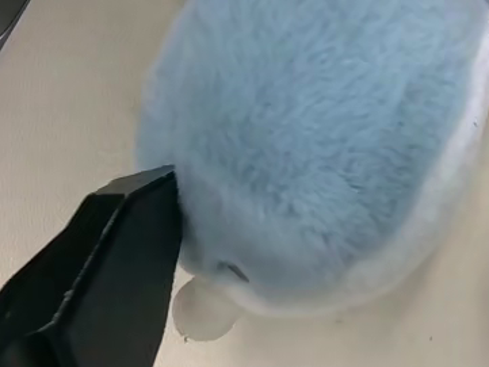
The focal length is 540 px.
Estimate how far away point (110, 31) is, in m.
0.14
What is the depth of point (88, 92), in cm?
14.2
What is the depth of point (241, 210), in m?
0.09
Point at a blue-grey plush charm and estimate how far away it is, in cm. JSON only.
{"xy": [321, 107], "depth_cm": 8.5}
